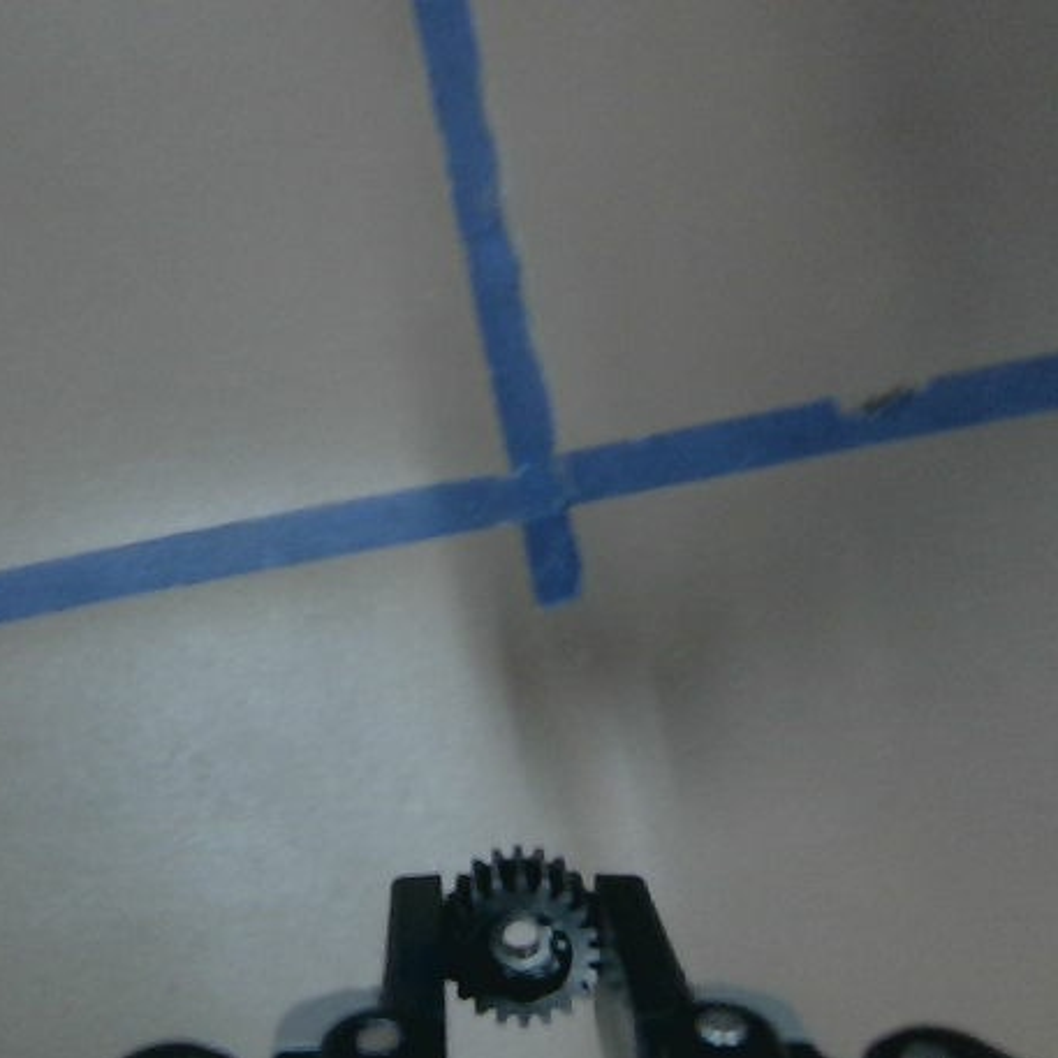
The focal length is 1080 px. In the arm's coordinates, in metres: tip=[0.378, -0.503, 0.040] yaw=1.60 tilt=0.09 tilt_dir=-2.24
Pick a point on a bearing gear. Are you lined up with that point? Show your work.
Bearing gear: pixel (517, 915)
Where the gripper would land: (516, 943)
Error right in the image ~ 0.000 m
Error up in the image ~ 0.011 m
Image right, in the arm's axes = (cos(yaw), sin(yaw)) = (cos(1.60), sin(1.60)) = (-0.029, 1.000)
Image up, in the arm's axes = (-sin(yaw), cos(yaw)) = (-1.000, -0.029)
Move = error right * image right + error up * image up = 0.000 * (-0.029, 1.000) + 0.011 * (-1.000, -0.029) = (-0.011, 0.000) m
Goal = tip + move = (0.378, -0.503) + (-0.011, 0.000) = (0.367, -0.503) m
Distance to move = sqrt((-0.011)**2 + 0.000**2) = 0.011 m
Lined up (within 0.02 m)? 0.011 < 0.02, so yes
